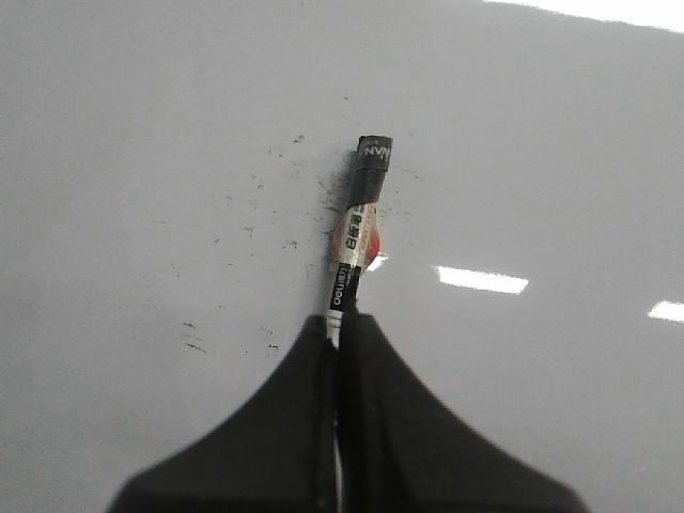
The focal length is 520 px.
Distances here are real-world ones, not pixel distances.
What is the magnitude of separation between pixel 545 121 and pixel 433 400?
31.1cm

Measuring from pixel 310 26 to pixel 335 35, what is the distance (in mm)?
17

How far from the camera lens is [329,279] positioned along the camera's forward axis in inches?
13.23

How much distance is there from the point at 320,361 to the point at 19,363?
0.994 ft

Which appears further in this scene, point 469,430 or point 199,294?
point 199,294

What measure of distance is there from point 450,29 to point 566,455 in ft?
0.940

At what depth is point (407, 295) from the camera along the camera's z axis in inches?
13.40

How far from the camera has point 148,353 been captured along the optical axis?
330 mm

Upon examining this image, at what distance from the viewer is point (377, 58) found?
350mm

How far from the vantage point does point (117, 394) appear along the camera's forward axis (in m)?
0.328

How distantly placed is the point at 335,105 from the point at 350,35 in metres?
0.048

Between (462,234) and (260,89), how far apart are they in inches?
6.43

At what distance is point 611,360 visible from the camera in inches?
13.42

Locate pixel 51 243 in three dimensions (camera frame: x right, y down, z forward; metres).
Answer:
(-0.183, 0.006, 0.332)

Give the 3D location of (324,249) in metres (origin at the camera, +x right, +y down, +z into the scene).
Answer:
(-0.012, 0.011, 0.338)

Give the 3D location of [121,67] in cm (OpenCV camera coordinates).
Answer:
(-14.3, -10.6, 34.0)

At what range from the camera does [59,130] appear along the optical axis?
33.5cm

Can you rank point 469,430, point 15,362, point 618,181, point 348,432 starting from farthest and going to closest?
point 618,181 > point 15,362 > point 348,432 > point 469,430

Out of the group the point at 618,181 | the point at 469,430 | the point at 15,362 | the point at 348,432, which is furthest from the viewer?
the point at 618,181

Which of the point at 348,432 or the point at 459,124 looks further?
the point at 459,124

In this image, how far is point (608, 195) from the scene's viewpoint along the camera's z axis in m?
0.351

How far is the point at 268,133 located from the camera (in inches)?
13.48
